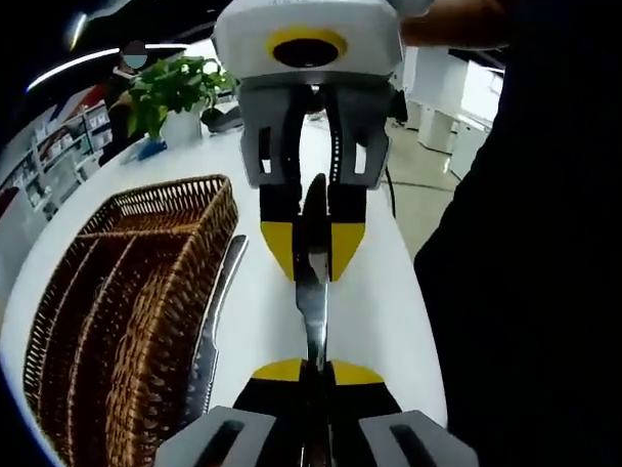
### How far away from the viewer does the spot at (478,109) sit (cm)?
273.2 centimetres

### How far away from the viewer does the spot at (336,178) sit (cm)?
12.0 centimetres

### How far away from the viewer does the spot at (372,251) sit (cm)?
21.2 centimetres

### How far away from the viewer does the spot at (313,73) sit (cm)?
8.1 centimetres

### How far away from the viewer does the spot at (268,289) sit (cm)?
17.8 centimetres

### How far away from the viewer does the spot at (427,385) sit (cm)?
10.9 centimetres

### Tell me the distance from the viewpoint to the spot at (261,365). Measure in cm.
12.8 centimetres

